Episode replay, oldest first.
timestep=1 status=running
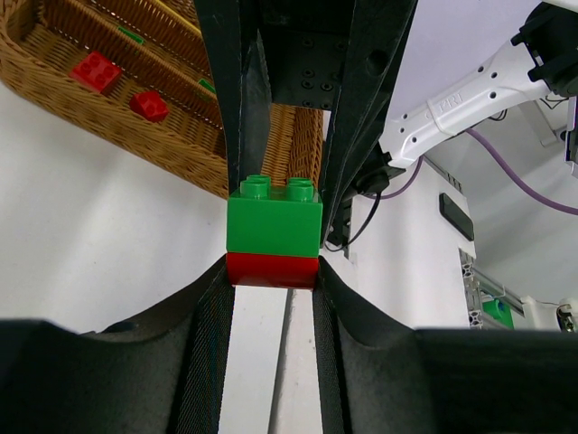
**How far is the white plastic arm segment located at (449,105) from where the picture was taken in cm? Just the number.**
42.5

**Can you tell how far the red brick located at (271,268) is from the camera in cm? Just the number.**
12.7

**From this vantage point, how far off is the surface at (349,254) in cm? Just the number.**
60.9

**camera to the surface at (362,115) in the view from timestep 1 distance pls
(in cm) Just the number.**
12.8

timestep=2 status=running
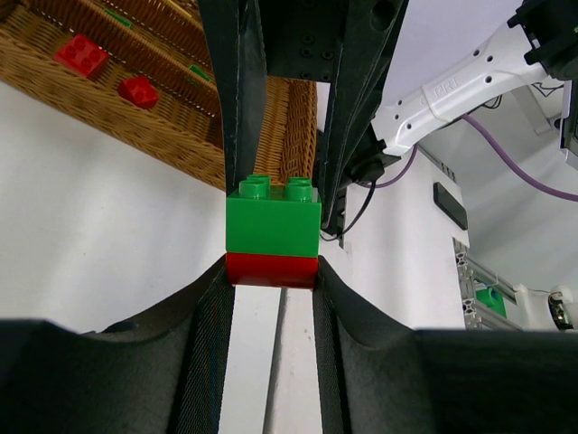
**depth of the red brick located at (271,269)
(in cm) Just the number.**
12.5

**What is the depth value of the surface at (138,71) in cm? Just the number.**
43.1

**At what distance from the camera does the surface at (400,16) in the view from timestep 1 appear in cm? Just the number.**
10.9

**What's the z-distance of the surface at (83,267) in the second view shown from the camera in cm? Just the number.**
33.3

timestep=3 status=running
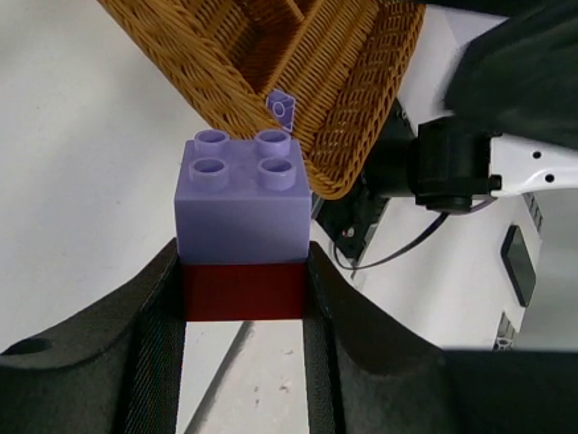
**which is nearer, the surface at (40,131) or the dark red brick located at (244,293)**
dark red brick located at (244,293)

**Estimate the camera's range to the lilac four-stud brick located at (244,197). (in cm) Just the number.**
11.4

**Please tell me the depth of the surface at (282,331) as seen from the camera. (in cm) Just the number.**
48.1

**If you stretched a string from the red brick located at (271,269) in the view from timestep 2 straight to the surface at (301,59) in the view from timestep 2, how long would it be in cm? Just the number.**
9.8

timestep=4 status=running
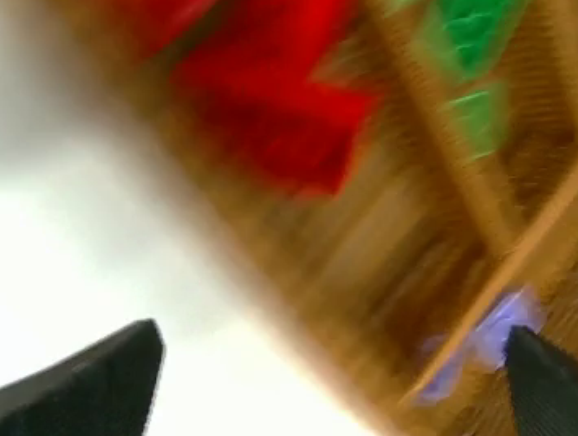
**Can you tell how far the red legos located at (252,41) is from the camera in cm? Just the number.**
23.2

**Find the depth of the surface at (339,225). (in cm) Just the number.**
29.5

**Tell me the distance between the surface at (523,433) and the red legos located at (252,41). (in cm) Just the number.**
16.2

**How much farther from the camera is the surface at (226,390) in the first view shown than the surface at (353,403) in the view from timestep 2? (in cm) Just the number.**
32.0

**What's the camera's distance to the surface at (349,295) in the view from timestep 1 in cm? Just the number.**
10.0

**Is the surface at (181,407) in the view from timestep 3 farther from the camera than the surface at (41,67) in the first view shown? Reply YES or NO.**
YES

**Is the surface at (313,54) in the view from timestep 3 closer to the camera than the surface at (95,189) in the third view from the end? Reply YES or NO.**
NO

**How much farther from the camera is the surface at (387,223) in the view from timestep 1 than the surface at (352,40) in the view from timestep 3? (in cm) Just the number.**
17.6

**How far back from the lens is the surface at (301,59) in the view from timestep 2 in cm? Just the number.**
16.0

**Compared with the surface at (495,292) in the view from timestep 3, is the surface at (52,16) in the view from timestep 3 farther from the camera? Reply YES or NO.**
NO

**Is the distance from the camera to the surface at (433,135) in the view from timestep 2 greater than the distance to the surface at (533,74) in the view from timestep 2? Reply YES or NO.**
YES

